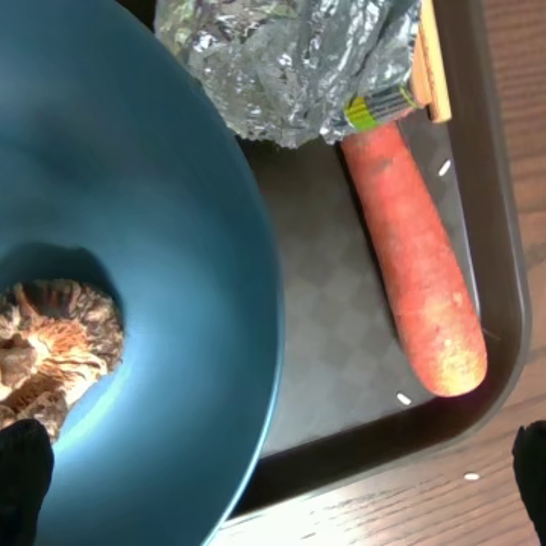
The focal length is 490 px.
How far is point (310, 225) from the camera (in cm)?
18.6
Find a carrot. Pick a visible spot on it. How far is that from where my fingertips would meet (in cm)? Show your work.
Where the fingertips would meet: pixel (282, 448), depth ≈ 9.5 cm
Carrot: pixel (437, 320), depth ≈ 17.2 cm
Forward = object depth − fingertip depth = 17.2 − 9.5 = 7.7 cm
Right of the fingertips ≈ 5.3 cm
Down from the fingertips ≈ -1.8 cm
Straight-line distance = √(forward² + right² + down²) = √(7.7² + 5.3² + (-1.8)²) = 9.5 cm
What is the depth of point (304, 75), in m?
0.152
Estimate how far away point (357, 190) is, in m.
0.179
